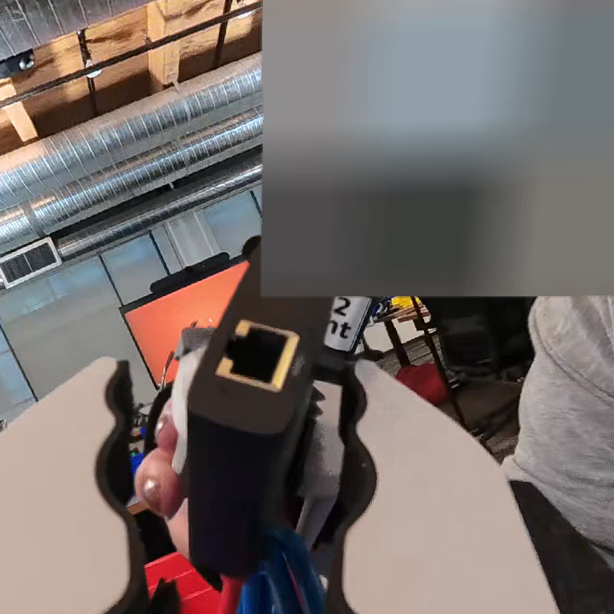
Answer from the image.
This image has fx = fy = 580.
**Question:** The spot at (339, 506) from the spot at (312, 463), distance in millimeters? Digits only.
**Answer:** 39

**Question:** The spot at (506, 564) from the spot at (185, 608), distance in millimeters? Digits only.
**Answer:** 604

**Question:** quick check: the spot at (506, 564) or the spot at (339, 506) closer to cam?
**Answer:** spot at (506, 564)

